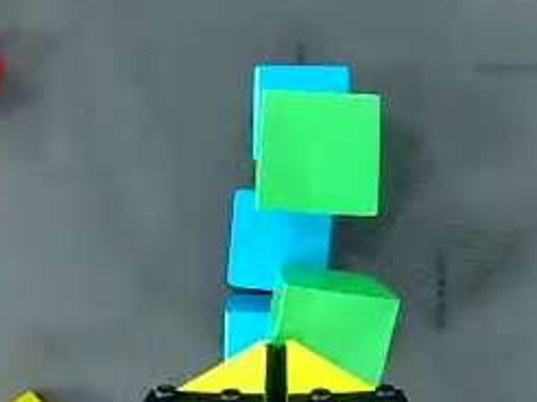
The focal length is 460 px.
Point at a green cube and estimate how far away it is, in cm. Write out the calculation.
Location: (319, 138)
Endpoints: (259, 150), (379, 156)
Apparent size = sqrt((379 - 259)**2 + (156 - 150)**2) = 120 px
Physical size ~ 2.9 cm
Depth = focal length * physical size / apparent size = 460 * 2.9 / 120 = 11.1 cm
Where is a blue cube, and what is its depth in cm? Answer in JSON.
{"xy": [271, 75], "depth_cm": 14.0}
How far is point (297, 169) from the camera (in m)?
0.110
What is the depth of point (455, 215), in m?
0.165
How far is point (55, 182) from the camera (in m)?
0.168
